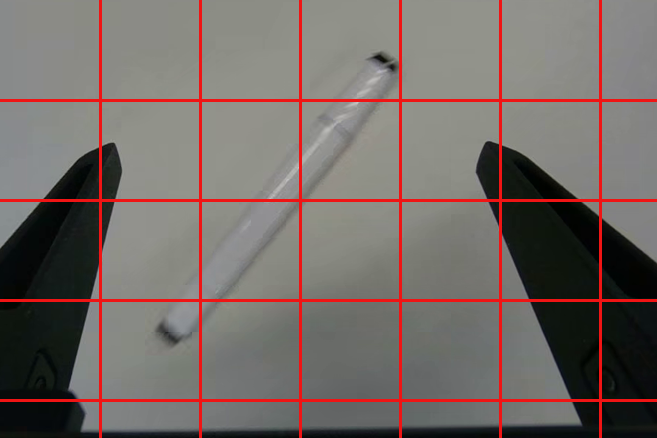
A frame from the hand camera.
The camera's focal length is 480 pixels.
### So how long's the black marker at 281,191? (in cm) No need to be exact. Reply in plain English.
Around 17 centimetres long.

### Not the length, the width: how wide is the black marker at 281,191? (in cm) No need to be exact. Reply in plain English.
Close to 2 centimetres.

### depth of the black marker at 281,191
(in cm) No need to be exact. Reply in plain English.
That's 22 centimetres.

